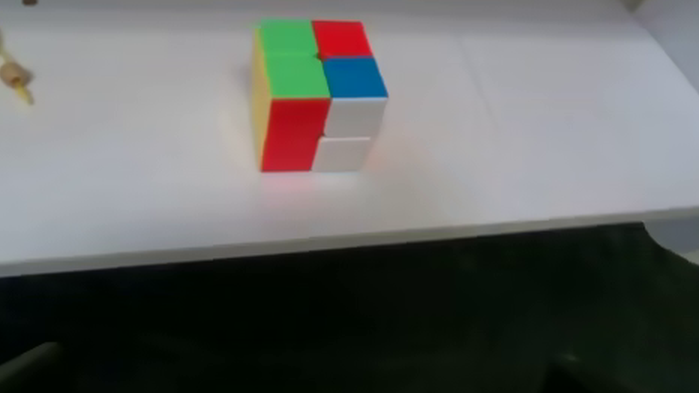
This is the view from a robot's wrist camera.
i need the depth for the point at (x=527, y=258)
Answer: It's roughly 35.1 centimeters from the lens.
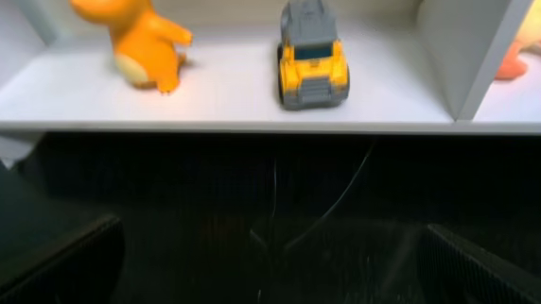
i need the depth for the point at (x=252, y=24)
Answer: It's roughly 41.8 centimeters from the lens.
